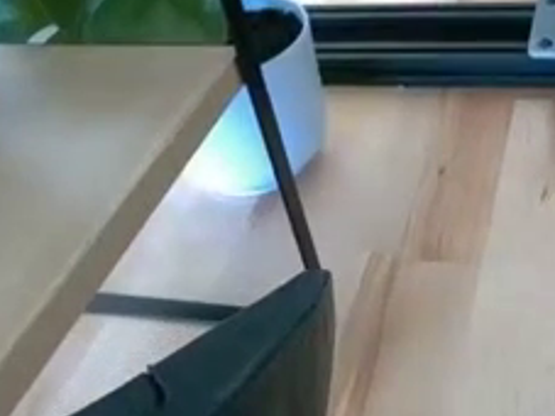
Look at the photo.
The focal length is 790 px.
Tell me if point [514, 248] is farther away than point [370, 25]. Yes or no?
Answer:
No
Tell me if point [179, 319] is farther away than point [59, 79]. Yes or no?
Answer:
Yes
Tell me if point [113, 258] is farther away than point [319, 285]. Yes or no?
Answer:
Yes
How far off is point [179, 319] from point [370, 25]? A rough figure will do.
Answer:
25 cm
